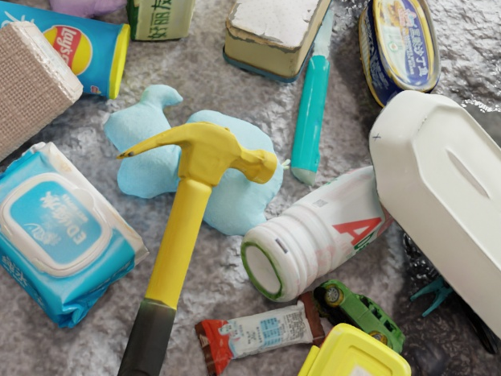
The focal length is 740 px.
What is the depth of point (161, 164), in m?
0.64
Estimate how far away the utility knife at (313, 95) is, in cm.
76.2
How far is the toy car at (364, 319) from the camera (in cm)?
63.5
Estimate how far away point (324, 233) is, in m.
0.63
